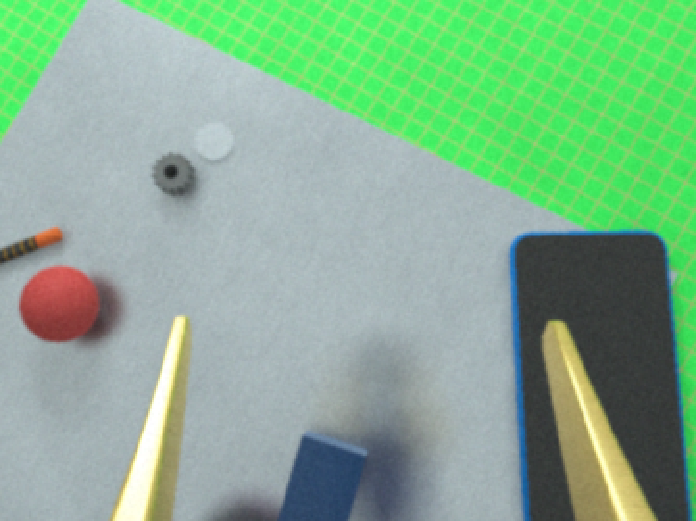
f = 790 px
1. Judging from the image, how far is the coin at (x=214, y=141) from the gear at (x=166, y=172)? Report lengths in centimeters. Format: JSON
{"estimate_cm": 3.2}
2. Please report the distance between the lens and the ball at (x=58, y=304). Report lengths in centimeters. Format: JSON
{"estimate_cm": 38.4}
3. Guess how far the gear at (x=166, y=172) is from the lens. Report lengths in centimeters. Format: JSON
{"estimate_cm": 42.1}
